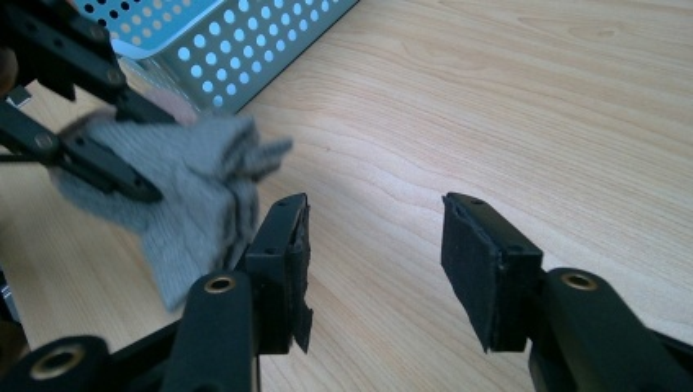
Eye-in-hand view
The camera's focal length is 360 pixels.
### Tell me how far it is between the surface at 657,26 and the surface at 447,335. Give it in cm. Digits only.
25.7

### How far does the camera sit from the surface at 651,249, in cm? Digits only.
17.3

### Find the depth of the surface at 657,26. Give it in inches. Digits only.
9.6

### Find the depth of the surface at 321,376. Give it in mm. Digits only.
180

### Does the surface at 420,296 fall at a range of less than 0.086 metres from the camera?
No

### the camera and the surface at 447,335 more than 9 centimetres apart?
Yes

